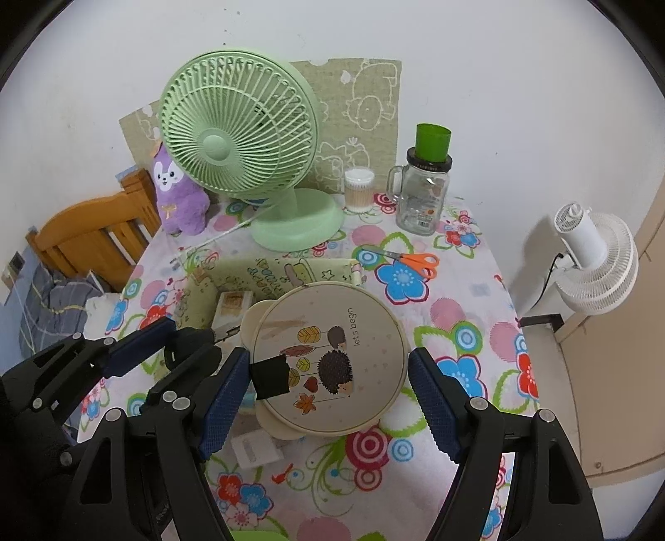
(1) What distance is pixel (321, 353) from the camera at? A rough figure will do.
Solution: Close to 4 in.
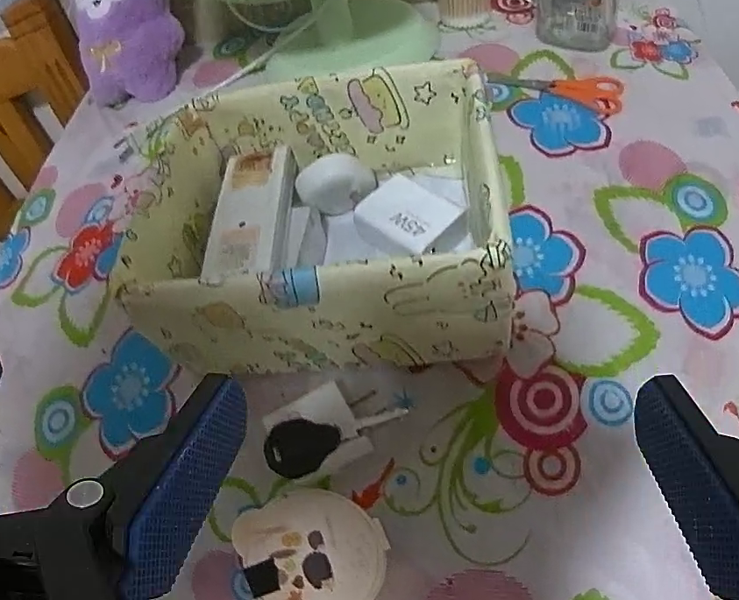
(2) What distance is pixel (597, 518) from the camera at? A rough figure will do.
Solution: Close to 9 in.
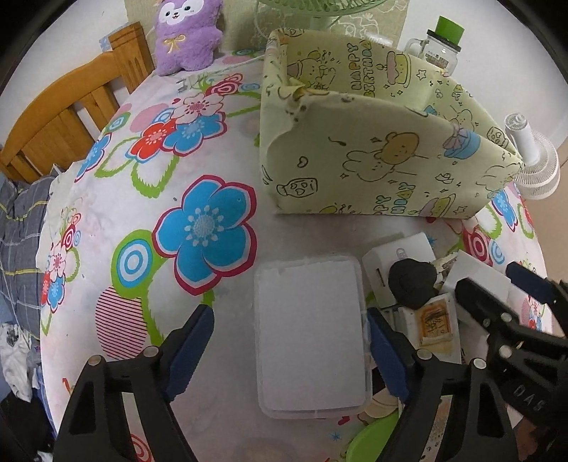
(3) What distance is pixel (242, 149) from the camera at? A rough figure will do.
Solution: Close to 7 in.
